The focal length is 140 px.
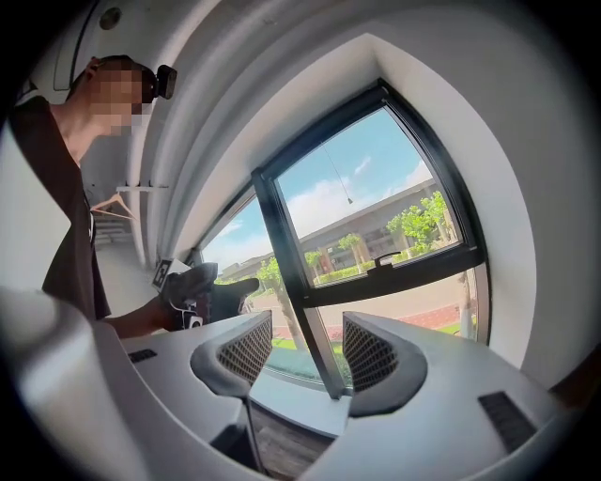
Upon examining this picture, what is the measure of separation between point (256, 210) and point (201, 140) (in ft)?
1.835

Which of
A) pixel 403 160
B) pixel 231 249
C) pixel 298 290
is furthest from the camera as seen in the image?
pixel 231 249

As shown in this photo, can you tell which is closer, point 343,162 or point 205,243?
point 343,162

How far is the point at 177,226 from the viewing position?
3.700 ft

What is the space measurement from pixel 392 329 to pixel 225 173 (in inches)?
37.32

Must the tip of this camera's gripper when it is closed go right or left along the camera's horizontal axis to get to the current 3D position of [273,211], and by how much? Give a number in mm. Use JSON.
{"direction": "left", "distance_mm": 156}

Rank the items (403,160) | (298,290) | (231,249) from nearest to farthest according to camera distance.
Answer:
1. (403,160)
2. (298,290)
3. (231,249)

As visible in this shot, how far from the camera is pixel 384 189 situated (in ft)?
1.745

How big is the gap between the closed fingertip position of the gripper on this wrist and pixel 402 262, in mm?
561

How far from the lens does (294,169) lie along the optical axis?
73.3 centimetres

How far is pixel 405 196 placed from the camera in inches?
19.39

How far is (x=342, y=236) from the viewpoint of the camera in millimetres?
658

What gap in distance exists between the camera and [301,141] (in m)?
0.637

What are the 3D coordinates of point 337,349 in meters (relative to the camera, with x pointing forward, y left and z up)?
(0.712, -0.199, -0.607)

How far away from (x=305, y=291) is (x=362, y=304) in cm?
28.5

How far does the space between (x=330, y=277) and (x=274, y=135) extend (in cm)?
77.8

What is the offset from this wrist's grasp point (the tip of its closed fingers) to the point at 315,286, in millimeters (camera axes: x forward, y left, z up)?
(593, -70, -153)

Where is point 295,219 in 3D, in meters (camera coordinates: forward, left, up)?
(0.774, 0.045, 0.144)

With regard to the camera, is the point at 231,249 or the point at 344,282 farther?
the point at 231,249

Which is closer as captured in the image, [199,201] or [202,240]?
[199,201]

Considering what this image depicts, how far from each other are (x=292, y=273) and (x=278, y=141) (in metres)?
0.704

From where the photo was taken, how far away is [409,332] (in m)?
0.057

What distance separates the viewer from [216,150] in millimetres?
582

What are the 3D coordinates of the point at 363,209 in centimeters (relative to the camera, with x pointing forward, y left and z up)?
(59.1, -26.8, 15.7)

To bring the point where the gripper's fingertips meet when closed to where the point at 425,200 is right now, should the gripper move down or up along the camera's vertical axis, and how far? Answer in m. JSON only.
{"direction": "up", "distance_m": 0.233}

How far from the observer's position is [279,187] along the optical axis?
2.579ft

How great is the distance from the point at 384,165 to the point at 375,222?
0.824 feet
